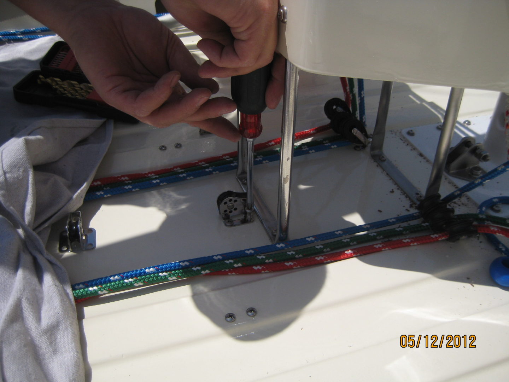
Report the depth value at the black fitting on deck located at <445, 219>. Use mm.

837 millimetres.

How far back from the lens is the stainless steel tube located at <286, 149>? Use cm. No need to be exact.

76 centimetres.

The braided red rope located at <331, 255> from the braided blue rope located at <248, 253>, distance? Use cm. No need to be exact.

10 centimetres.

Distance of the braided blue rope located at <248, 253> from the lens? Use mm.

819 millimetres.

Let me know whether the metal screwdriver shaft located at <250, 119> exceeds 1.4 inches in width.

Nope.

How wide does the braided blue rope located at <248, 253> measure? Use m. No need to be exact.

0.01 metres.

